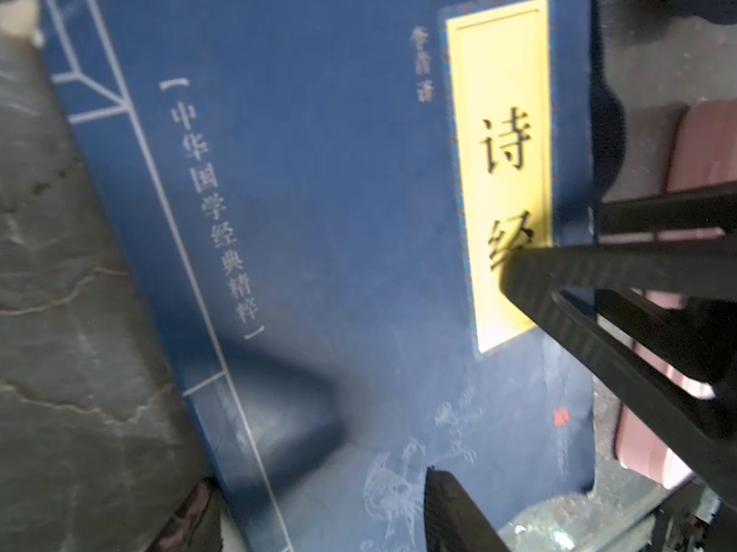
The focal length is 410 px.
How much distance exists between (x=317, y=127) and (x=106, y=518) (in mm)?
90

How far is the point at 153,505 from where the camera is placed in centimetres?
8.6

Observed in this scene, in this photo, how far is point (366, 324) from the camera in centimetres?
10.6

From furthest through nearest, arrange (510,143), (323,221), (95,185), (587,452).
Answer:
(587,452) → (510,143) → (323,221) → (95,185)

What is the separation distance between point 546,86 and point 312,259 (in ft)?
0.275

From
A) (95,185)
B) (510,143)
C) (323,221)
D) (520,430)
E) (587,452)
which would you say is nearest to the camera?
(95,185)

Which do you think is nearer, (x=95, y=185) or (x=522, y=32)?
(x=95, y=185)

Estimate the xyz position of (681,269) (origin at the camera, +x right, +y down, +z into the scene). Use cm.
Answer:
(7.3, -0.1, 10.4)

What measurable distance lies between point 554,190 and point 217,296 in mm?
106

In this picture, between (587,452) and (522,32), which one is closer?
(522,32)

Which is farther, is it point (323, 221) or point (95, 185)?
point (323, 221)

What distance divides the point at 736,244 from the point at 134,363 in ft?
0.443

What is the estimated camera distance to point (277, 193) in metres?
0.085

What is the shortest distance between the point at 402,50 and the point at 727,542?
1.537ft

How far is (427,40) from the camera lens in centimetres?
9.9

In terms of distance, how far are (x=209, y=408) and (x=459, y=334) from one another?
7.5 cm

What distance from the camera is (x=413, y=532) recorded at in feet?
0.438

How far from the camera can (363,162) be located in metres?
0.096

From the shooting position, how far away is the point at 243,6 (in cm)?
7.5

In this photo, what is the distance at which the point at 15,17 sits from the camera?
58 mm

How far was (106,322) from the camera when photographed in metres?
0.074

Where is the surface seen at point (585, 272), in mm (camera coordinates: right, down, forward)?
(58, -1, 116)

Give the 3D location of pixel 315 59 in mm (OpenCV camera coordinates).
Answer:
(-12, -43, 85)
